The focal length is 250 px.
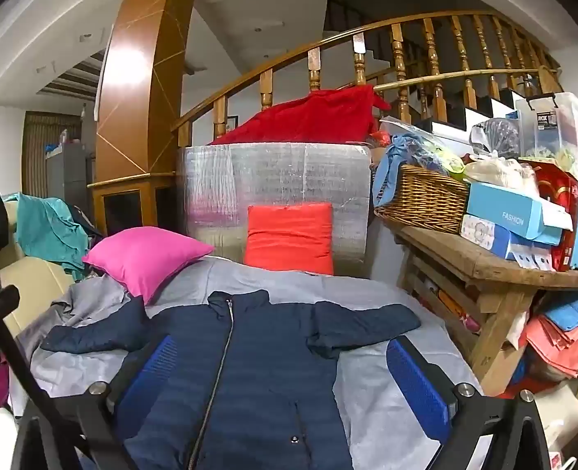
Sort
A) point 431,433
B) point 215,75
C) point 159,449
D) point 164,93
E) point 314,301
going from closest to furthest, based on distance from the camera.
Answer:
point 431,433 → point 159,449 → point 314,301 → point 164,93 → point 215,75

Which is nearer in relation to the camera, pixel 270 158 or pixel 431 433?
pixel 431 433

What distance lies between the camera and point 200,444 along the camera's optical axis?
274mm

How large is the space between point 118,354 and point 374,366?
0.63 m

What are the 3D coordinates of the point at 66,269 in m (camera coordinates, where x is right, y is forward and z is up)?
(-0.863, 0.692, -0.105)

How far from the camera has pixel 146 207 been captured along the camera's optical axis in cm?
110.3

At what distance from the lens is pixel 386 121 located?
0.80 metres

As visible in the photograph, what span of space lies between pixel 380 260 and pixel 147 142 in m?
1.36

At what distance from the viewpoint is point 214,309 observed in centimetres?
69.2

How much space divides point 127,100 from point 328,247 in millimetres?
1281

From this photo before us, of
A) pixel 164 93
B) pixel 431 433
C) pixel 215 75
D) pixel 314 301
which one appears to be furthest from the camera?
pixel 215 75

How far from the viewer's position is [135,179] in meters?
1.06

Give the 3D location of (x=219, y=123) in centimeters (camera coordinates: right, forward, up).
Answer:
(-37.2, 125.3, 61.6)

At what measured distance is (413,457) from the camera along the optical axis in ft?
0.82

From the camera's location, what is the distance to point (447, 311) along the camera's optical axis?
874 mm

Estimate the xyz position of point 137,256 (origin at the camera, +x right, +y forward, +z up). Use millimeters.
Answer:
(-509, 741, -62)

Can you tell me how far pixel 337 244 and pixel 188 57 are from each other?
361.1 cm

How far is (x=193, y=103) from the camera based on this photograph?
368.8 cm

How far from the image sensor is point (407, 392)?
8.1 centimetres

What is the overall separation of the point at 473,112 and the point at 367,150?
2.761 ft

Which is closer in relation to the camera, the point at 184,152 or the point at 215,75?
the point at 184,152

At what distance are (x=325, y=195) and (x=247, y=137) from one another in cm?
48.8

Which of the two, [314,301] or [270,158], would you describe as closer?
[314,301]
